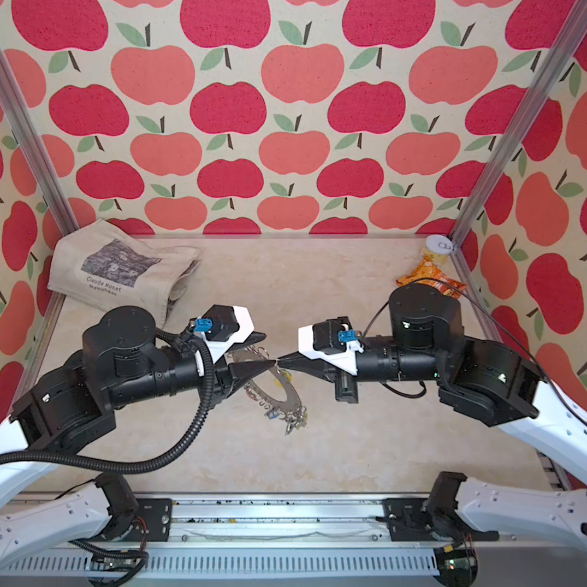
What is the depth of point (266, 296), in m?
1.10
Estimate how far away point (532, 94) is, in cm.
90.6
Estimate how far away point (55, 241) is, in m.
1.10
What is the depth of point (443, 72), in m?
0.92
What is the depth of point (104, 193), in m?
1.16
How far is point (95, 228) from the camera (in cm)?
119.9
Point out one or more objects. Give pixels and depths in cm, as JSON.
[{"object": "aluminium base rail", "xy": [310, 538], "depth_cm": 73.6}, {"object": "small yellow white can", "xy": [437, 245], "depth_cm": 113.7}]
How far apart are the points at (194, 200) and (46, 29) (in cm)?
52.7
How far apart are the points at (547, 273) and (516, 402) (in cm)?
68.0
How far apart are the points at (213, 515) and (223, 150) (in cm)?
84.8
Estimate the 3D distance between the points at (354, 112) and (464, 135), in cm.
29.3
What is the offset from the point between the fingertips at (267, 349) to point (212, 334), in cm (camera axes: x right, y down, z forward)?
-6.5, -3.7, -11.5
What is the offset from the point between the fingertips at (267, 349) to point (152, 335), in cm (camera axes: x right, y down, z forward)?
-12.4, -4.0, -13.4
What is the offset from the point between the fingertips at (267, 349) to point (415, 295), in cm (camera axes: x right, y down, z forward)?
15.9, -7.7, -9.1
